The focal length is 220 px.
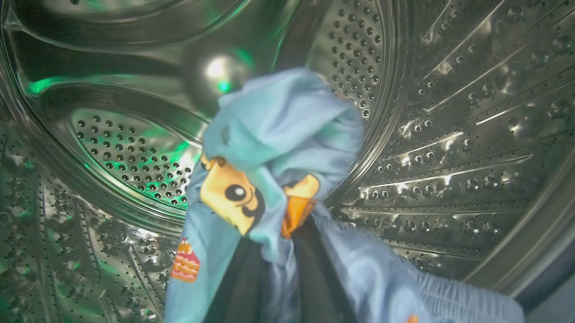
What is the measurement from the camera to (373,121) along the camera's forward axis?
0.366m

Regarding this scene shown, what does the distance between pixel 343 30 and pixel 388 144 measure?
187 millimetres

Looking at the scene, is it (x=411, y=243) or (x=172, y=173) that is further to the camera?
(x=172, y=173)

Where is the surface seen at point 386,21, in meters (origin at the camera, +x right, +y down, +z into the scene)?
(0.137, -0.181, 0.299)

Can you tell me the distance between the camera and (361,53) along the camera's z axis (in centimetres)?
32.1

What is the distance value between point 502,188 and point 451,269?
92mm

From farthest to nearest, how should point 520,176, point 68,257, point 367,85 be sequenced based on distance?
point 367,85
point 68,257
point 520,176

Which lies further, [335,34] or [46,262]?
[335,34]

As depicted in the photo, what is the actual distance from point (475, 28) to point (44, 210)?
52.2 centimetres

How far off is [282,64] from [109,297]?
356mm

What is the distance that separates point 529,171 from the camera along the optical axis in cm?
17.9

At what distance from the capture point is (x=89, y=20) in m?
0.235

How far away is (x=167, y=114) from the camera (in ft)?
1.011

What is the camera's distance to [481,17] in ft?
0.687

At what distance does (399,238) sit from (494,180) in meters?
0.125

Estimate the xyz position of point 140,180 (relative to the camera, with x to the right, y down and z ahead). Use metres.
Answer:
(-0.230, 0.041, 0.350)

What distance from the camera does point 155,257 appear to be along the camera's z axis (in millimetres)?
317

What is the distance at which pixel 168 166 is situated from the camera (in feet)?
1.165

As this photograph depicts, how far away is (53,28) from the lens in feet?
0.766

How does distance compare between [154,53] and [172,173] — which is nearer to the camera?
[154,53]

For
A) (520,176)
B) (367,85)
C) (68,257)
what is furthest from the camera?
(367,85)

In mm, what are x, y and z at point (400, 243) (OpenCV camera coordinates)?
(144, 113, 277)

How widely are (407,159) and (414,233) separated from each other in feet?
0.341
